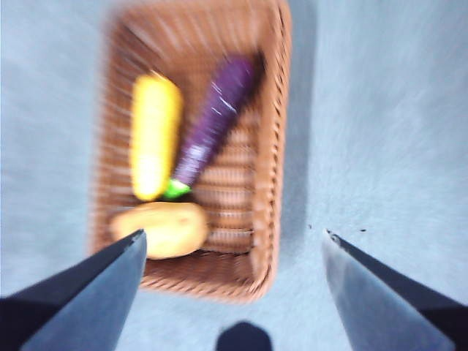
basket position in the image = x=274, y=131
